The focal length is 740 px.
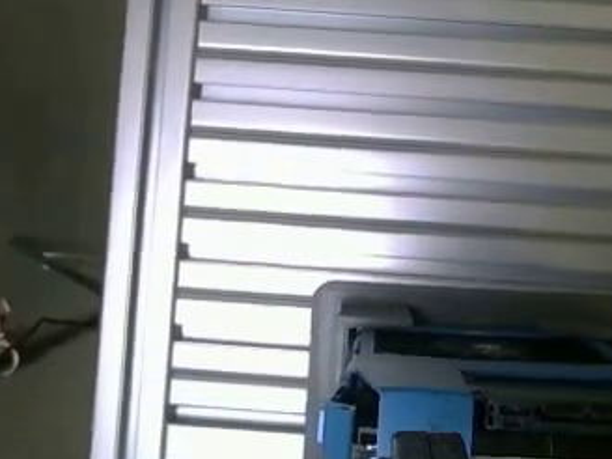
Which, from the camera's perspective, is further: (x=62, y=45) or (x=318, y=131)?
(x=62, y=45)

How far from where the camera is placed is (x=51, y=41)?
47.97 inches

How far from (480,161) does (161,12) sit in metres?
0.18

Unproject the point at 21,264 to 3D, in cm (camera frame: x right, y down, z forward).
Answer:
(-45.6, 5.3, 123.2)

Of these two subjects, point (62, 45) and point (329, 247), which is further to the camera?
point (62, 45)

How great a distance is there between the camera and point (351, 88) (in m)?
0.36

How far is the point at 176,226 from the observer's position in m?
0.37

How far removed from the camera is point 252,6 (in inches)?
14.27

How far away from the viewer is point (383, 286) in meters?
0.35

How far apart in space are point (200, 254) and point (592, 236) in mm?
191

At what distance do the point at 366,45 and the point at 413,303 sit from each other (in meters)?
0.13

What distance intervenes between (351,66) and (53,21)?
100.0cm

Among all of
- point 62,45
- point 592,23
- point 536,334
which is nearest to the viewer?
point 536,334

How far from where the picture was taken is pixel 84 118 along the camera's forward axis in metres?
1.21

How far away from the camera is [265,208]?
0.36 meters

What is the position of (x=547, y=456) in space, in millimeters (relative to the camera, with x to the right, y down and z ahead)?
(66, 62, 200)

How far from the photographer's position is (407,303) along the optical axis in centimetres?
35.1
